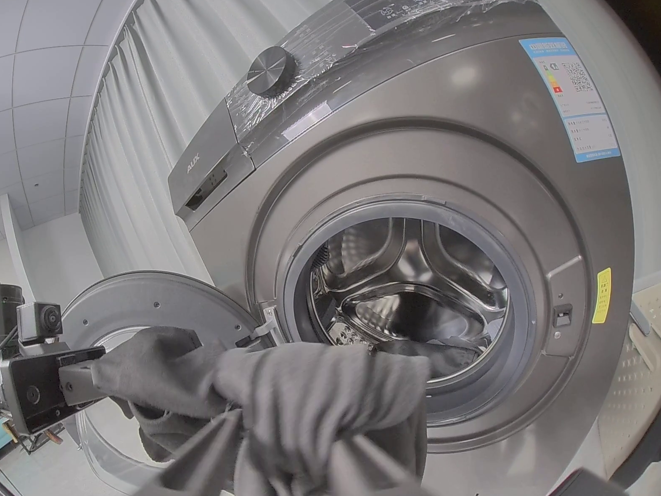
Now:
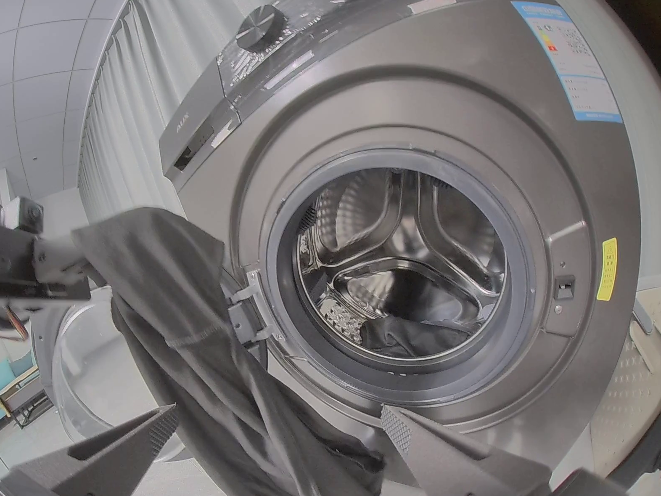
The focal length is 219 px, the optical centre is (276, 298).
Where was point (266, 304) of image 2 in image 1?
[284, 339]
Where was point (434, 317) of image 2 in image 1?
[442, 334]
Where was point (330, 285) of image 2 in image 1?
[339, 309]
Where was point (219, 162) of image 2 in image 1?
[233, 205]
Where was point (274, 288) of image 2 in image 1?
[292, 325]
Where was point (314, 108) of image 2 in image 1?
[328, 158]
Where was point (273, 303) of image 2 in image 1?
[290, 337]
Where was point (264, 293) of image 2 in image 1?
[281, 329]
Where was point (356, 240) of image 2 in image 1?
[363, 266]
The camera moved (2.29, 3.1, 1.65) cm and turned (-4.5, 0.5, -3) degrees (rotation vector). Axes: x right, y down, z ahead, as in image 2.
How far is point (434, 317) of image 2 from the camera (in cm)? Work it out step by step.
In image 1: (442, 334)
Lens distortion: too large to triangulate
Estimated depth ≈ 49.0 cm
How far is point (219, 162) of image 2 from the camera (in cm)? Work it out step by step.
In image 1: (233, 205)
Lens distortion: too large to triangulate
Estimated depth ≈ 28.0 cm
